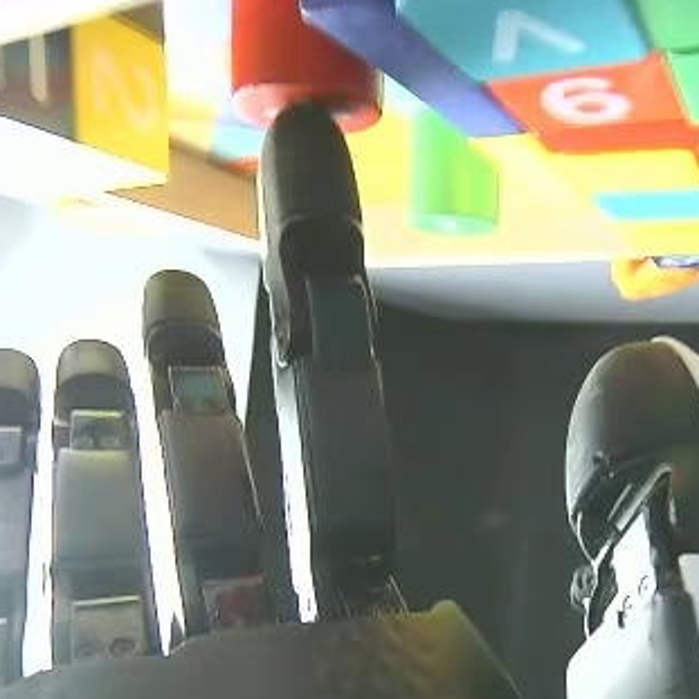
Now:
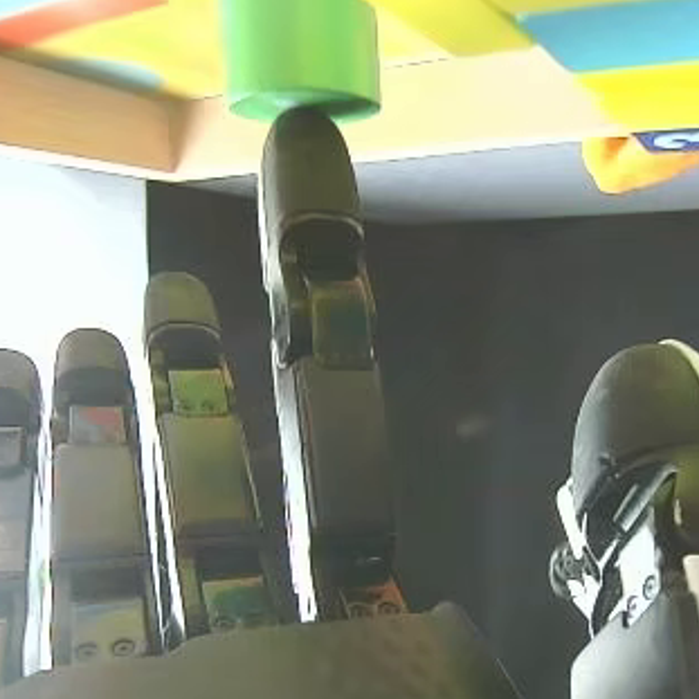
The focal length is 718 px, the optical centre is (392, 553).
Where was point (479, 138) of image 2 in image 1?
[548, 252]
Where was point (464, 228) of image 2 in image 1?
[504, 326]
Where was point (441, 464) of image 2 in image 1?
[471, 527]
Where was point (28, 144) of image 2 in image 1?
[237, 233]
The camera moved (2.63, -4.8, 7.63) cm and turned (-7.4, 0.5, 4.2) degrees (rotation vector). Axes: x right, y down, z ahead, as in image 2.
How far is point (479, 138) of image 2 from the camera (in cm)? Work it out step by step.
In image 1: (548, 252)
Lens distortion: too large to triangulate
Estimated depth ≈ 19.0 cm
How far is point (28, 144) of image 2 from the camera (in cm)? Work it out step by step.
In image 1: (237, 233)
Lens distortion: too large to triangulate
Estimated depth ≈ 19.7 cm
